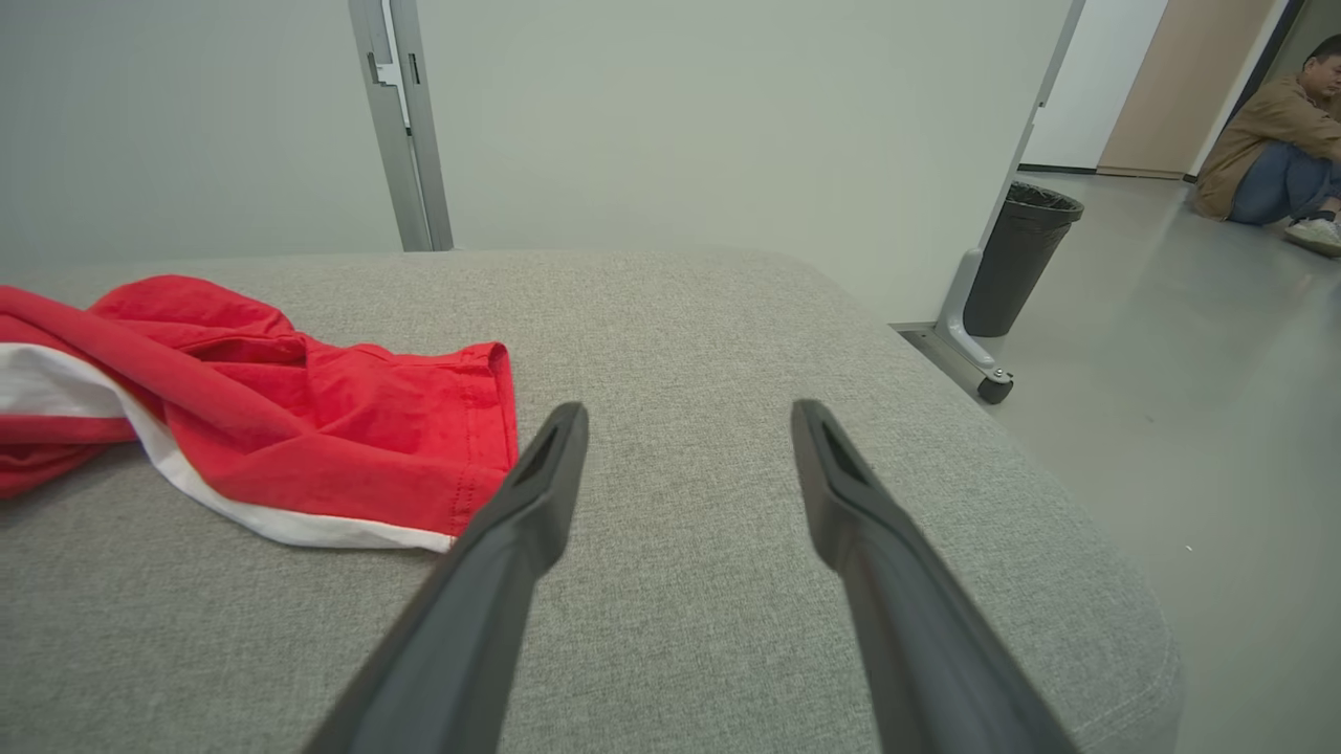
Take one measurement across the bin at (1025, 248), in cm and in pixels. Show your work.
Physical size: about 34.1 cm
Endpoints: (989, 336), (1050, 190)
Apparent size = sqrt((1050 - 989)^2 + (336 - 190)^2) = 158 px
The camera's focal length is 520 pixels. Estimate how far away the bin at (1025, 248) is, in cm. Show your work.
Distance = focal length * physical size / apparent size = 520 * 34.1 / 158 = 112.2 cm
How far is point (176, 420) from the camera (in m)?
0.20
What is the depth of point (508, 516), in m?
0.08
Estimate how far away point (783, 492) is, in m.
0.25
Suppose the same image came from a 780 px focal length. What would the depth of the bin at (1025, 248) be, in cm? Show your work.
Distance = focal length * physical size / apparent size = 780 * 34.1 / 158 = 168.3 cm
